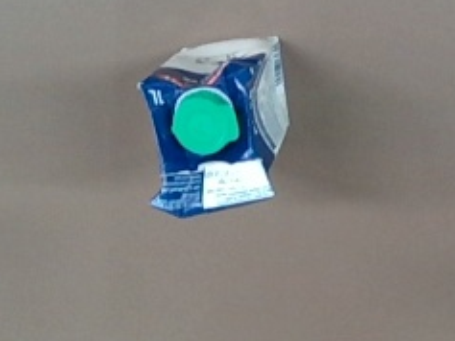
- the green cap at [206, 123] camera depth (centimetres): 40.5
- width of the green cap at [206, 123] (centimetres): 3.6
